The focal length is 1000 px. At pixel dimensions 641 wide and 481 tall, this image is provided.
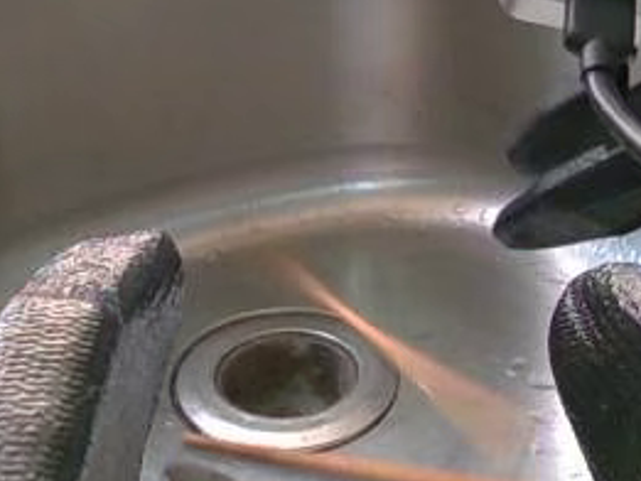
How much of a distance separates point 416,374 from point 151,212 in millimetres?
171

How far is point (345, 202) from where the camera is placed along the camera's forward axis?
0.56 m

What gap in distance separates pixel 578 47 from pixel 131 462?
0.473 ft

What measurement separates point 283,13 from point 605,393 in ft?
1.48

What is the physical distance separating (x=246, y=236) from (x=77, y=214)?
92mm

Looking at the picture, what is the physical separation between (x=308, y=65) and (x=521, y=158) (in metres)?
0.27

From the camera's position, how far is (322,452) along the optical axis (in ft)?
1.39

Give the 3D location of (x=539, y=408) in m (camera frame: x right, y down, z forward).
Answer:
(0.094, 0.072, 0.440)

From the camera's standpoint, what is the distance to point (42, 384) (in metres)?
0.07

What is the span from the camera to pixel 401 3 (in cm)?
52.5

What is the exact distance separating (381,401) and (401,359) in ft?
0.10

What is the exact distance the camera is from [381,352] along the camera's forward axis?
1.565 feet

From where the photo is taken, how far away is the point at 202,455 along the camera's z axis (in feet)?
1.38

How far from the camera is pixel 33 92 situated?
0.48m

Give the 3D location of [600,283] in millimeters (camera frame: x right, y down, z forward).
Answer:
(27, 4, 98)

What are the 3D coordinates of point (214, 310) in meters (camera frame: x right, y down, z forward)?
(-0.053, 0.034, 0.505)

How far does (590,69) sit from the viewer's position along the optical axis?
0.20m

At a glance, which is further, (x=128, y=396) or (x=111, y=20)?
(x=111, y=20)

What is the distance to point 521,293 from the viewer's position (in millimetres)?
509

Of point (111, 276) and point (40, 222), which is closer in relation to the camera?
point (111, 276)
